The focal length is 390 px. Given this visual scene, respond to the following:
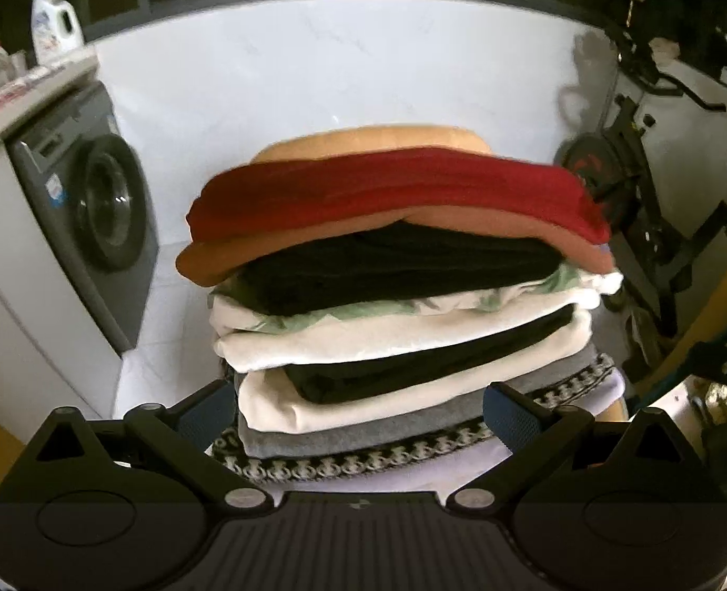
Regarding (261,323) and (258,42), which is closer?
(261,323)

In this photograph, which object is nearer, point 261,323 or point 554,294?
point 261,323

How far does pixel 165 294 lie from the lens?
138.9cm

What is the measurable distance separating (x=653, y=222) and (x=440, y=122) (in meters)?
0.985

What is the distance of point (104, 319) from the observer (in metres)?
1.049

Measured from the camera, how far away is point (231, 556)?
0.045 metres

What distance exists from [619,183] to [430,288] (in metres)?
1.496

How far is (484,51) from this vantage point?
1347 millimetres

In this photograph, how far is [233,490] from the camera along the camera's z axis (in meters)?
0.062

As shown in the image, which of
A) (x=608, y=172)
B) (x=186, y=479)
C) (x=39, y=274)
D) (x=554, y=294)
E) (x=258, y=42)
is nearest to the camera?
(x=186, y=479)

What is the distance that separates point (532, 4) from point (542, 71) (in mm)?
328

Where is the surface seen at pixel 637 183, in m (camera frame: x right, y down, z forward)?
(1.113, -0.448, 1.260)

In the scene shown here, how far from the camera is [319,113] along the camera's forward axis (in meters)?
1.458

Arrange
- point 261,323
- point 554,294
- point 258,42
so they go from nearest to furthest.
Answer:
1. point 261,323
2. point 554,294
3. point 258,42

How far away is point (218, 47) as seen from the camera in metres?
1.182

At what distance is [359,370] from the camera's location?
1.094 feet

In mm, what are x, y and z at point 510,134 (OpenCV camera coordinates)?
(692, -753, 1648)

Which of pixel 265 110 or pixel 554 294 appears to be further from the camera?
pixel 265 110

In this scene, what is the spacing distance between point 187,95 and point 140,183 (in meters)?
0.394

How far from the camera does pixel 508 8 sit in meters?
1.215

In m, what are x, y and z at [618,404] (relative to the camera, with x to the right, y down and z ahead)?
(0.348, 0.150, 0.438)

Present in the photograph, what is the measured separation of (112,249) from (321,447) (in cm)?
110.2

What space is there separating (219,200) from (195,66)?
52.86 inches
